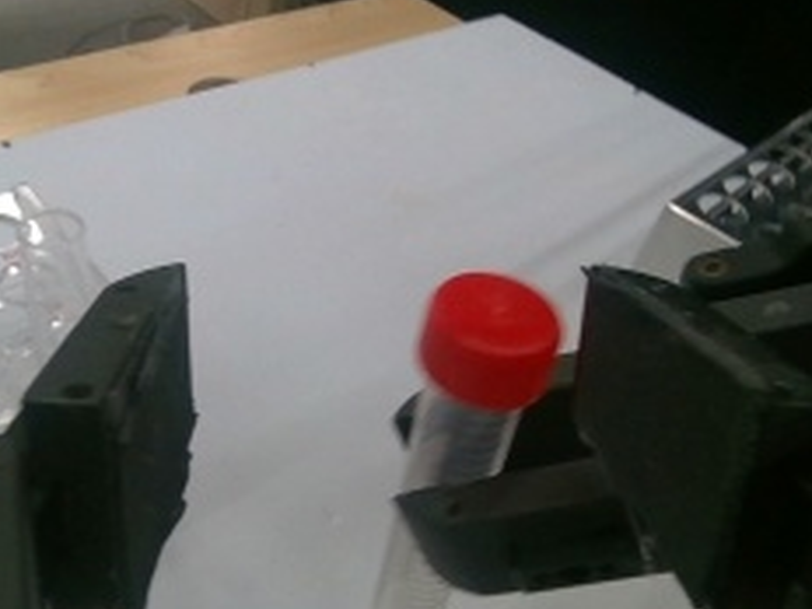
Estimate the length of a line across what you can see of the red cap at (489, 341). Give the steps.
Real size ~ 1.9 cm
Edge pixels: (424, 325), (553, 357)
Size in pixels = sqrt((553 - 424)**2 + (357 - 325)**2) = 133 px
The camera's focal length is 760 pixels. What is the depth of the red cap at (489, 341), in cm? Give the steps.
Distance = focal length * real size / size in pixels = 760 * 1.9 / 133 = 10.9 cm
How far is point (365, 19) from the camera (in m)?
0.59
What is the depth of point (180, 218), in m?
0.35
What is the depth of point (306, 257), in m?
0.35
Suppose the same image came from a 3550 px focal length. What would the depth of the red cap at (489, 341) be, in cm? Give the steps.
Distance = focal length * real size / size in pixels = 3550 * 1.9 / 133 = 50.7 cm
